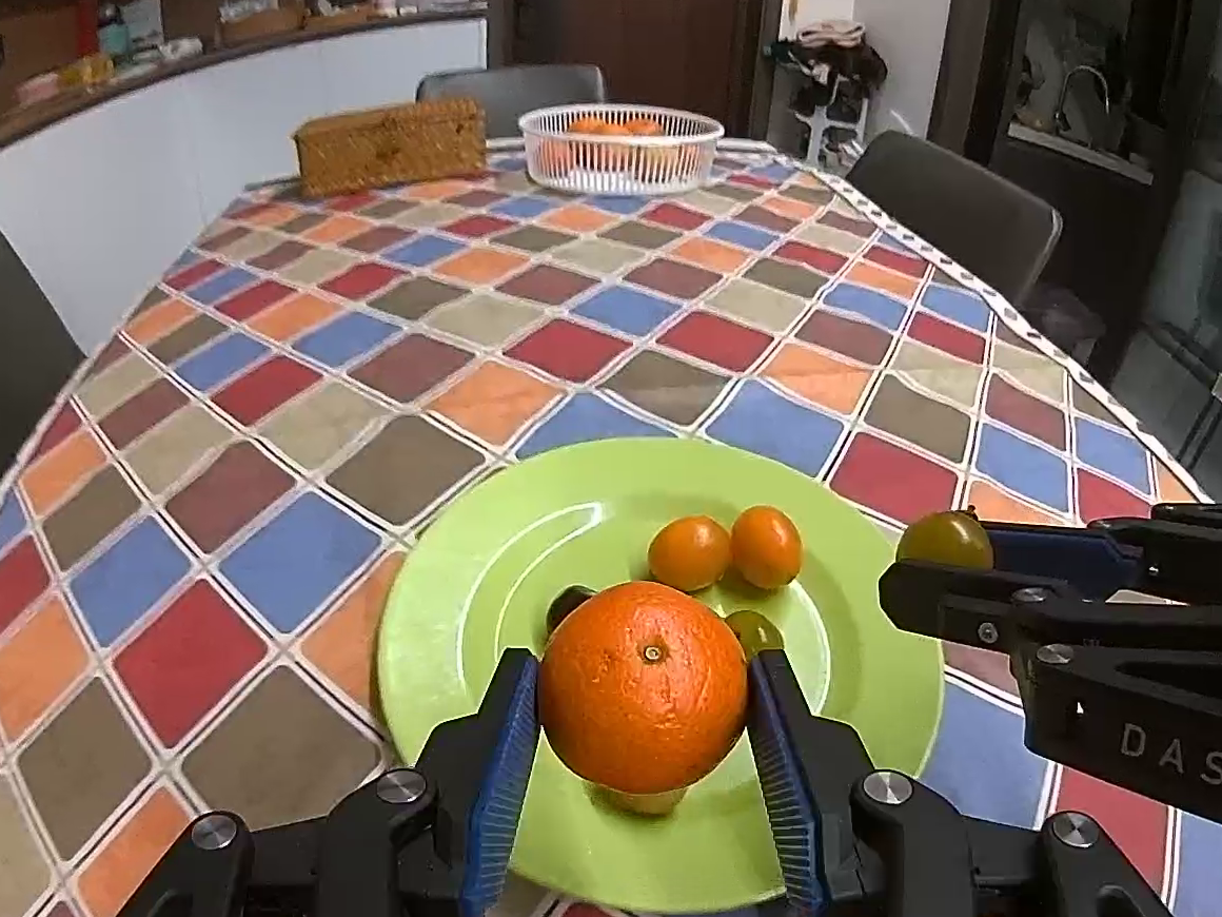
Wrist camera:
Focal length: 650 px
[INFO] more distant: the wicker box at [436, 139] or the orange fruit at [641, 671]: The wicker box
[INFO] the white basket at [583, 162] z-depth: 70.1 centimeters
[INFO] width of the orange fruit at [641, 671] in scene: 3.5 centimeters
